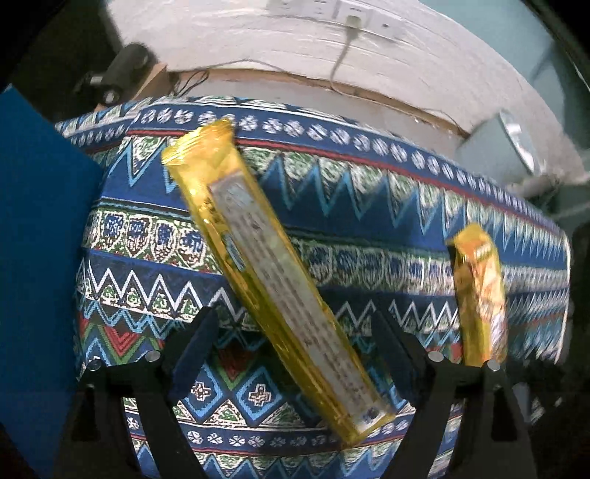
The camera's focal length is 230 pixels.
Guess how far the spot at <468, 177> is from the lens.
5.5in

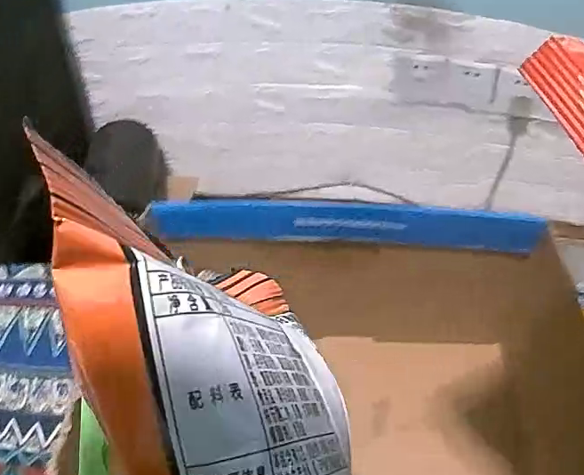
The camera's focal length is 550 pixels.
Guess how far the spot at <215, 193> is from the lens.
40.4in

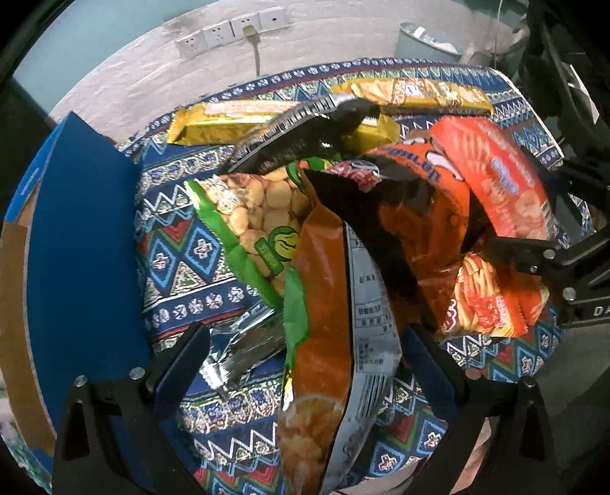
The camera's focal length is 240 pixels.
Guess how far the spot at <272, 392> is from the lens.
5.7in

